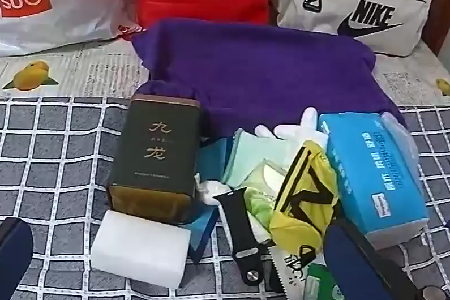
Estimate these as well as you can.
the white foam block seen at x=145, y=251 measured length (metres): 0.080
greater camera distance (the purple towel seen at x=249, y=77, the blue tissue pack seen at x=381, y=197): purple towel
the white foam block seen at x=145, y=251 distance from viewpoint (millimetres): 284
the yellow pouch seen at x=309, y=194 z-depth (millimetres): 317
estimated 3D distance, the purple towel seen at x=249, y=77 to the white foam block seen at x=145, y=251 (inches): 12.1
